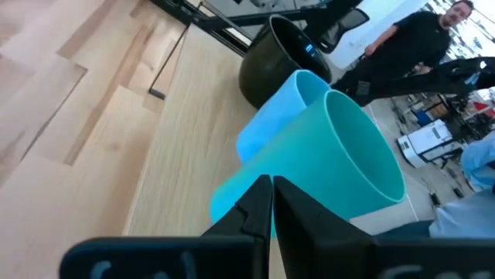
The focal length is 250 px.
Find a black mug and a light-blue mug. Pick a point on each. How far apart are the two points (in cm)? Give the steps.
Black mug: pixel (266, 66), depth ≈ 29.0 cm
Light-blue mug: pixel (275, 116), depth ≈ 22.0 cm
Offset across the image ≈ 6.5 cm
Depth offset = 29.0 - 22.0 = 7.0 cm
Total distance = sqrt(offset across the image^2 + depth offset^2) = sqrt(6.5^2 + 7.0^2) = 9.6 cm
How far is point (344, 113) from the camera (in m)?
0.165
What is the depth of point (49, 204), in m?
0.260
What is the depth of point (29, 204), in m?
0.250
